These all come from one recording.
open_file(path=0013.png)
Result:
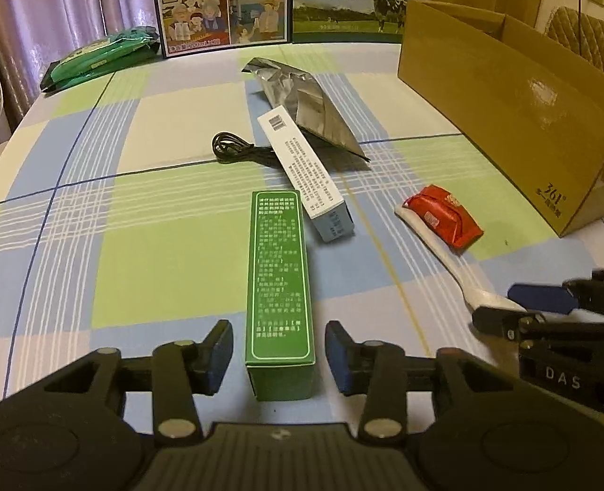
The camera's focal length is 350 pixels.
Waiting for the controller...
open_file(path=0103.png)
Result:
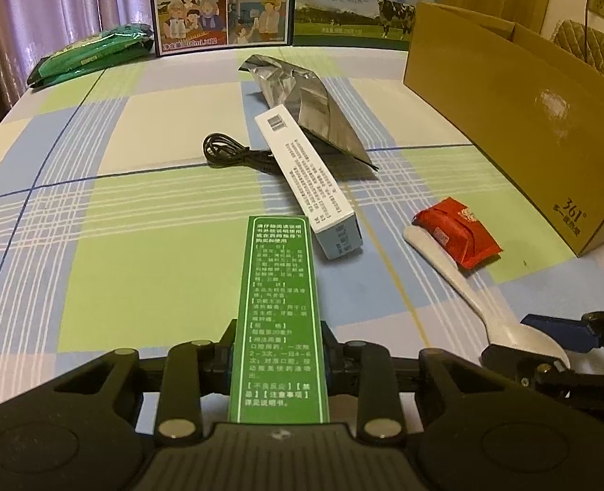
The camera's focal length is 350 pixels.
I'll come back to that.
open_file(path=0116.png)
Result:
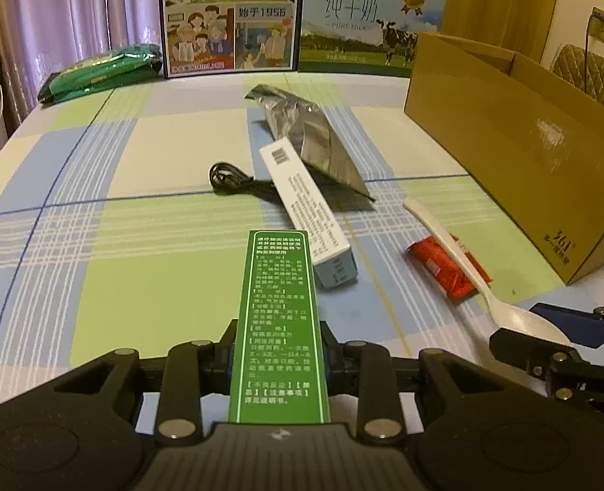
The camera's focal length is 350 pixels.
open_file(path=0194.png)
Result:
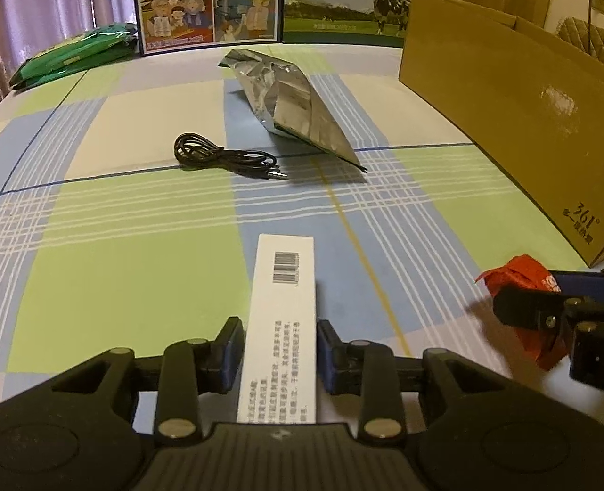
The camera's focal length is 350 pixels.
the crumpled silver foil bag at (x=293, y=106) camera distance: 23.7cm
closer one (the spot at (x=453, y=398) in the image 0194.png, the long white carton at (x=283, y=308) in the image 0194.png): the spot at (x=453, y=398) in the image 0194.png
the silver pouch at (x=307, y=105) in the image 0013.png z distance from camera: 29.9cm
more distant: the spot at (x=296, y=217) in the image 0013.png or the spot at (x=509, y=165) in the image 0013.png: the spot at (x=509, y=165) in the image 0013.png
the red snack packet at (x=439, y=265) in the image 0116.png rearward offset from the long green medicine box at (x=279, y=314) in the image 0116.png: 13.1cm
